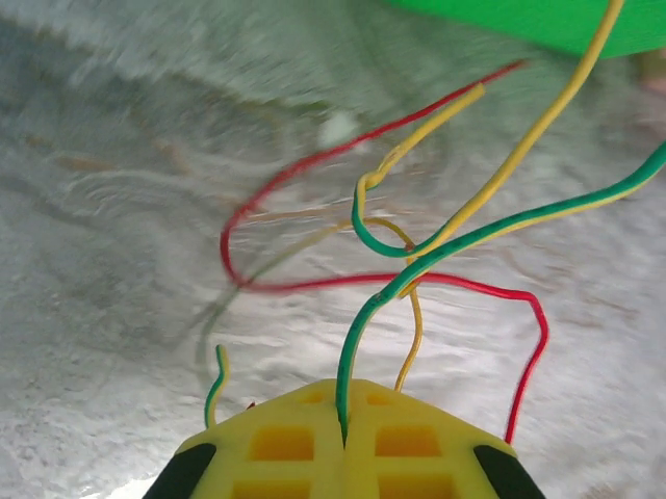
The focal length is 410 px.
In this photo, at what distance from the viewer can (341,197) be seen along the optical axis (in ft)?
0.549

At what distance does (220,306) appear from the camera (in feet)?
0.468

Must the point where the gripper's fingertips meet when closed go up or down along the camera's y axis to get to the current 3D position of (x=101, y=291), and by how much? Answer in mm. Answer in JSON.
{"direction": "up", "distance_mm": 22}

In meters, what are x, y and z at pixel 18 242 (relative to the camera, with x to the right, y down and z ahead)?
(-0.091, -0.002, 0.115)

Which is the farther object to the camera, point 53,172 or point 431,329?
point 431,329

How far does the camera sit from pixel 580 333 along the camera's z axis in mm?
245

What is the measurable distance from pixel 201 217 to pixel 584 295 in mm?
229

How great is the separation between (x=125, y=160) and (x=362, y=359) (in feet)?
0.378

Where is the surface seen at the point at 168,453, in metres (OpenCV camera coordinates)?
(-0.056, 0.067, 0.133)

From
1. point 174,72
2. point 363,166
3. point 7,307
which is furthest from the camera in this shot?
point 363,166

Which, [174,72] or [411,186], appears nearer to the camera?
[174,72]

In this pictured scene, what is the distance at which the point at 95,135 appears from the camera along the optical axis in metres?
0.125

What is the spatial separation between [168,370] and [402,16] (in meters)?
0.177

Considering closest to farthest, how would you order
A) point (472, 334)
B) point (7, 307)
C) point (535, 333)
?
point (7, 307) < point (472, 334) < point (535, 333)

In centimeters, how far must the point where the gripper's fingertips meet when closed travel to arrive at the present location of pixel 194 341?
6.8

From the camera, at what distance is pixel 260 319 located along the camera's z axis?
0.149 m

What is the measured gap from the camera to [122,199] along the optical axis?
12.9 cm

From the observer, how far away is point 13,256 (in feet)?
0.377

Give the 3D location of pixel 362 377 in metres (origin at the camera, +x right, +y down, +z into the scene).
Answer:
(0.010, 0.053, 0.170)

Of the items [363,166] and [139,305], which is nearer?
[139,305]

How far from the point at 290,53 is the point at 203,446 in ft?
0.470

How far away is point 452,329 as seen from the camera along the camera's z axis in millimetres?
195

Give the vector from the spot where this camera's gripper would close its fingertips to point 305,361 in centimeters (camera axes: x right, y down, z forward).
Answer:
(-1.4, 0.8, 6.5)

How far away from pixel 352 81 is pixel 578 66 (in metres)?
0.165

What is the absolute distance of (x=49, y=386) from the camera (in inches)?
4.65

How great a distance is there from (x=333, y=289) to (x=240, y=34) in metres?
0.102

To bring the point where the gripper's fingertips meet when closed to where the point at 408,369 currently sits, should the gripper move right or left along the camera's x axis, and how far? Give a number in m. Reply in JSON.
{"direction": "right", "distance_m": 0.030}
